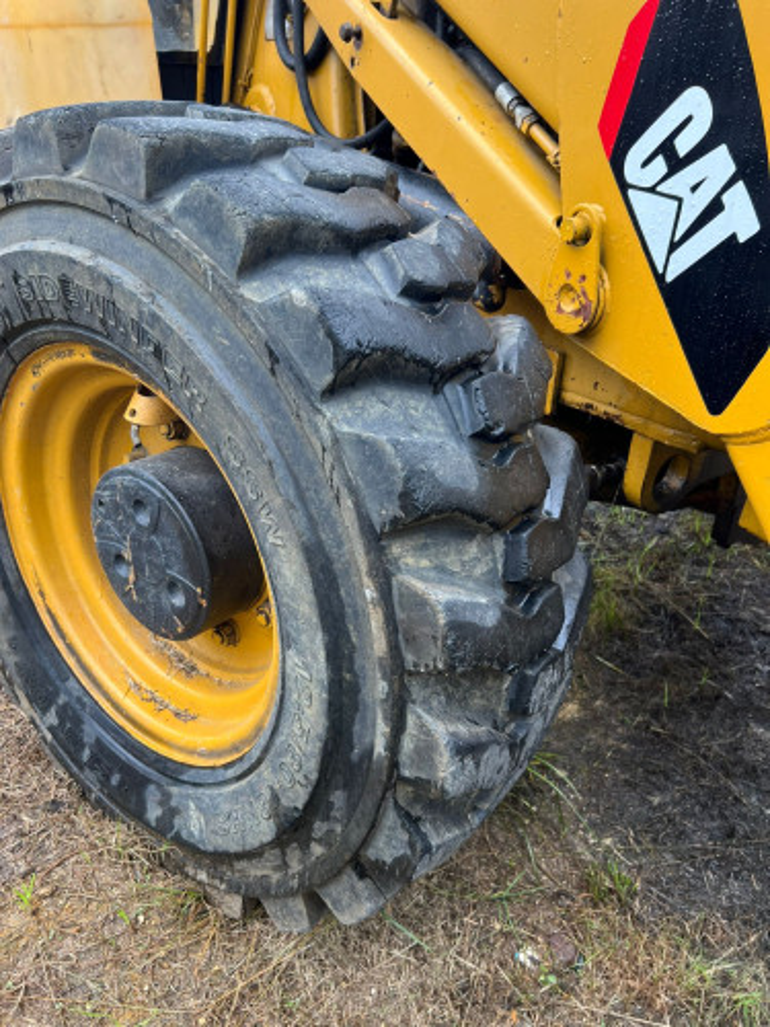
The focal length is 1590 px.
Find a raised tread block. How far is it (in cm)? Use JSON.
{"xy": [280, 218], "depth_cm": 150.0}
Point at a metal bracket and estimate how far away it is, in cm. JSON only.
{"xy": [578, 274], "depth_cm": 163.7}
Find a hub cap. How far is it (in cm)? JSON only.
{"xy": [175, 543], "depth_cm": 169.6}
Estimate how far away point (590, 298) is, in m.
1.629
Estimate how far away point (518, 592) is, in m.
1.568
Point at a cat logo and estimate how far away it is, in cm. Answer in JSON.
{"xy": [686, 189], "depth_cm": 150.0}
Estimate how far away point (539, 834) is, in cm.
195.2
